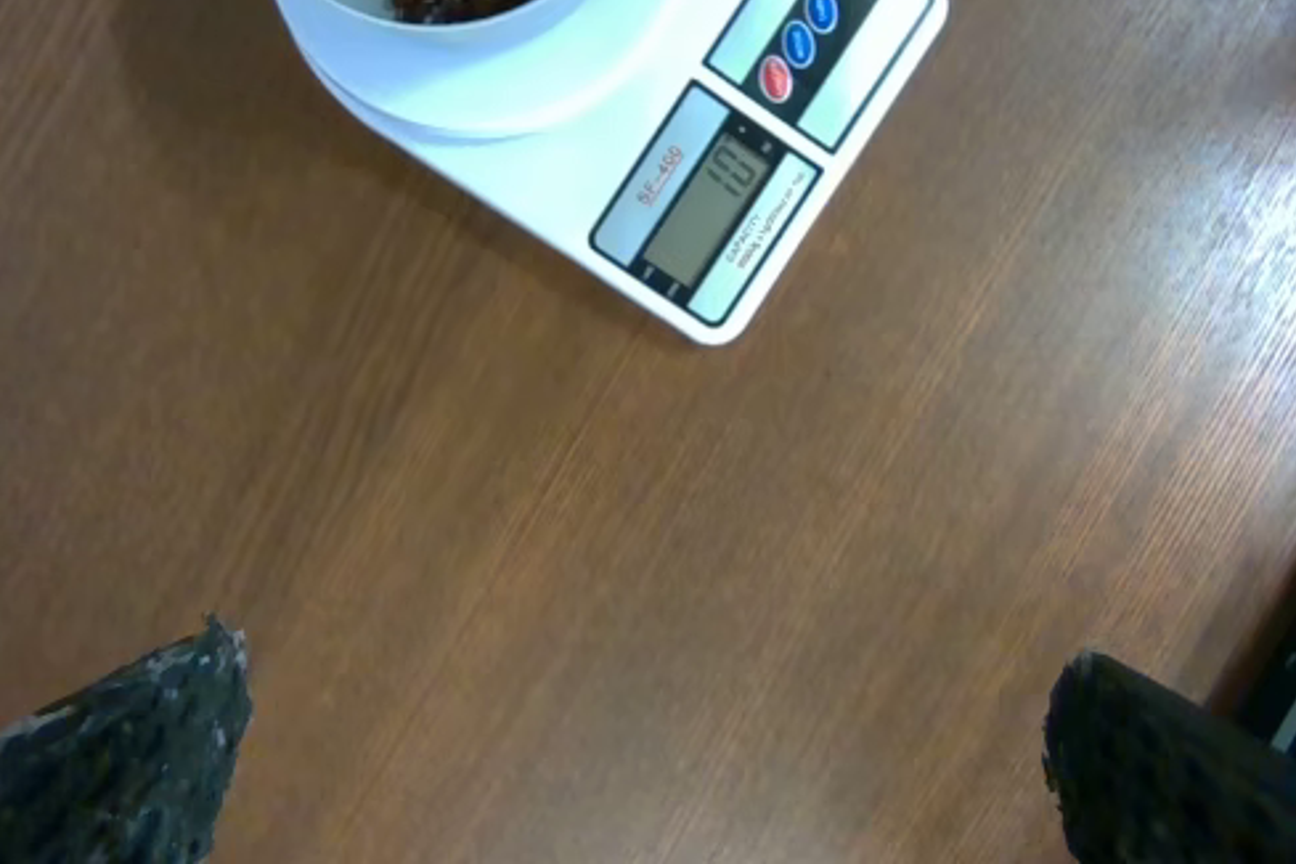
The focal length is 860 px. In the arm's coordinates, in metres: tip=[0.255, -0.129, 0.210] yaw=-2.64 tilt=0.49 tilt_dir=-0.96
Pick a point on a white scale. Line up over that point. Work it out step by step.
White scale: at (655, 125)
Spot straight below the gripper: (693, 498)
Error right in the image ≈ -0.013 m
Error up in the image ≈ 0.129 m
Image right, in the arm's axes = (cos(yaw), sin(yaw)) = (cos(-2.64), sin(-2.64)) = (-0.877, -0.481)
Image up, in the arm's axes = (-sin(yaw), cos(yaw)) = (0.481, -0.877)
Move = error right · image right + error up · image up = -0.013 · (-0.877, -0.481) + 0.129 · (0.481, -0.877) = (0.073, -0.107) m
Goal = tip + move = (0.255, -0.129) + (0.073, -0.107) = (0.328, -0.236) m
Length of the move = √(0.073² + (-0.107)²) = 0.130 m
Lined up before the move (within 0.02 m)? 0.130 ≥ 0.02, so no
